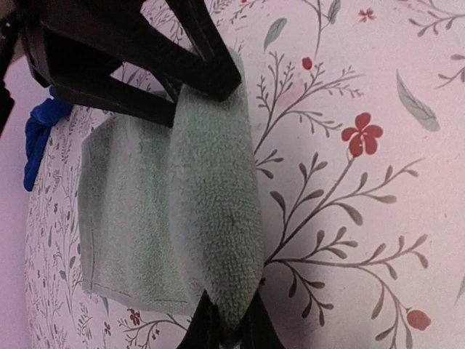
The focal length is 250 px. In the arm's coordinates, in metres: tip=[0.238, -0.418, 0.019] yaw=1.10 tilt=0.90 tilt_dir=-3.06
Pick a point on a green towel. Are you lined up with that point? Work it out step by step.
Green towel: at (211, 219)
Where the gripper would land if it went straight down: (249, 290)
Error right in the picture ≈ 0.008 m, after correcting for the viewing angle (in raw pixels, the point is left of the landing spot)
Error up in the picture ≈ 0.030 m
Picture right, in the arm's axes = (cos(yaw), sin(yaw)) = (cos(1.10), sin(1.10)) = (0.454, 0.891)
Picture up, in the arm's axes = (-sin(yaw), cos(yaw)) = (-0.891, 0.454)
Move = error right · picture right + error up · picture up = 0.008 · (0.454, 0.891) + 0.030 · (-0.891, 0.454) = (-0.023, 0.021) m
Target = tip + move = (0.238, -0.418) + (-0.023, 0.021) = (0.215, -0.397) m
Distance to move = √((-0.023)² + 0.021²) = 0.031 m
Lined up (within 0.02 m)? 0.031 ≥ 0.02, so no
